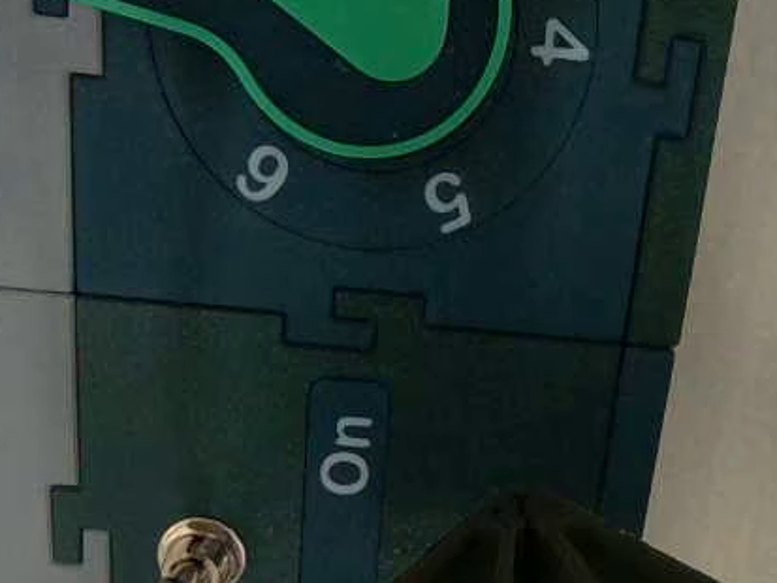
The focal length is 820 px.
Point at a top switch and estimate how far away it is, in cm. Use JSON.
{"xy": [202, 565], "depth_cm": 15.4}
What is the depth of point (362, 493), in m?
0.159
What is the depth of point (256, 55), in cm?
11.6
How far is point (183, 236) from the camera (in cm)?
14.3
